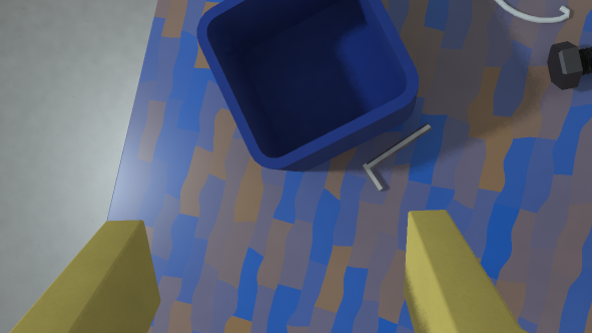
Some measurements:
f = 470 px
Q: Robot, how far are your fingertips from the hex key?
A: 28.5cm
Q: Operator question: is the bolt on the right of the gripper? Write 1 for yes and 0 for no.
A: 1
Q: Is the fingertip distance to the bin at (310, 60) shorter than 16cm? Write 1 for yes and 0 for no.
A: 0
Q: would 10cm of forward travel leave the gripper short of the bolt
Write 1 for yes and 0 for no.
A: 1
